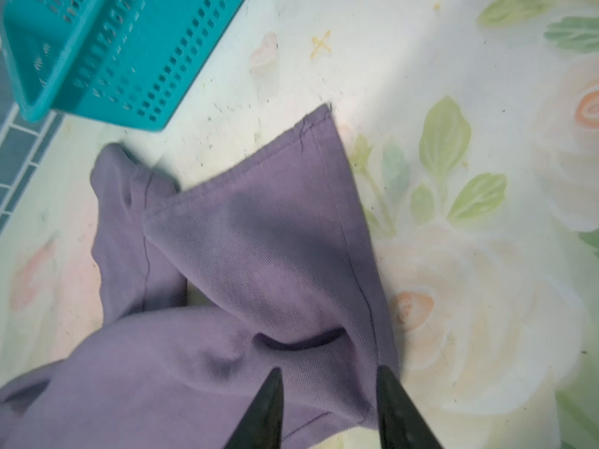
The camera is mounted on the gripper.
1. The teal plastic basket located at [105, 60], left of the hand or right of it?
left
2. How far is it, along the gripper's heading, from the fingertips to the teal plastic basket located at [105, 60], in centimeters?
20.9
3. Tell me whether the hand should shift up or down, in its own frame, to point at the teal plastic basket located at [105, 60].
up
